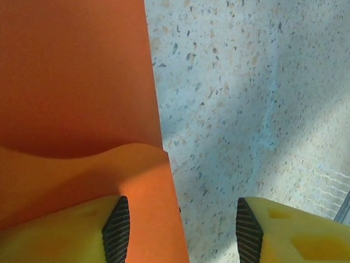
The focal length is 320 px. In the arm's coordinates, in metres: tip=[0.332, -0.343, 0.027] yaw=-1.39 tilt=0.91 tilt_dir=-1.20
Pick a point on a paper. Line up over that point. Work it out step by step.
Paper: at (29, 43)
Going straight down, the gripper lands at: (149, 193)
Offset right in the picture ≈ -0.030 m
Offset up in the picture ≈ 0.051 m
Picture right, in the arm's axes = (cos(yaw), sin(yaw)) = (cos(-1.39), sin(-1.39)) = (0.180, -0.984)
Picture up, in the arm's axes = (-sin(yaw), cos(yaw)) = (0.984, 0.180)
Move = offset right × picture right + offset up × picture up = -0.030 × (0.180, -0.984) + 0.051 × (0.984, 0.180) = (0.045, 0.039) m
Goal = tip + move = (0.332, -0.343) + (0.045, 0.039) = (0.377, -0.304) m
Length of the move = √(0.045² + 0.039²) = 0.060 m
Lined up already (within 0.02 m)? 0.060 ≥ 0.02, so no
